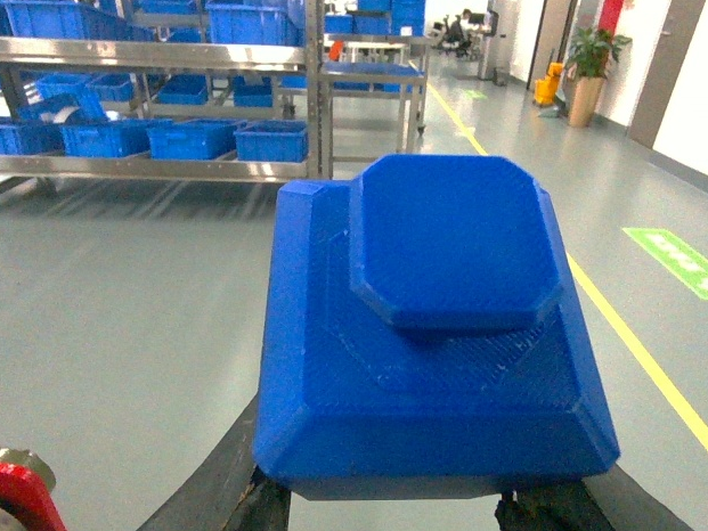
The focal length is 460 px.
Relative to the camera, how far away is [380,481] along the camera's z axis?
0.066 metres

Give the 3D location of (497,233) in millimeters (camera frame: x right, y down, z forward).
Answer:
(19, -4, 62)

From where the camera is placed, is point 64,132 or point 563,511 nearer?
point 563,511

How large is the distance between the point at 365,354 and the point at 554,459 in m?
0.031

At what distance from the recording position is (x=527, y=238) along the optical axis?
0.202ft

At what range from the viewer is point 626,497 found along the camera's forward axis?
6.2 cm

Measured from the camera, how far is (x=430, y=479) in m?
0.066

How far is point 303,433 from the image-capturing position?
60 mm

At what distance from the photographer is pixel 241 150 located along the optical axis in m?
2.361

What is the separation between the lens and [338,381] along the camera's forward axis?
0.061m

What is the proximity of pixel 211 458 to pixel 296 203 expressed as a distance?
4.4 centimetres

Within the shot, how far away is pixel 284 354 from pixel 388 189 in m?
0.027

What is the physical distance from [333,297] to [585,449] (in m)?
0.042

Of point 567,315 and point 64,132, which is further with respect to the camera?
point 64,132

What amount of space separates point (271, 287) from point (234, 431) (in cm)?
2.4

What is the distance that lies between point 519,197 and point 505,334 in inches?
0.80

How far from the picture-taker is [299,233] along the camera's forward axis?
74 mm

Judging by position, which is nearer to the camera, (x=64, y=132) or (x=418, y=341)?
(x=418, y=341)

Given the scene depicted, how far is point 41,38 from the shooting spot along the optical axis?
2.080 m

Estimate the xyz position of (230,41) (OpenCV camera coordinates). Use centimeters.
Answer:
(-55.0, -100.4, 209.2)

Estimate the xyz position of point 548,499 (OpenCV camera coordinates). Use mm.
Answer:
(29, 35, 67)
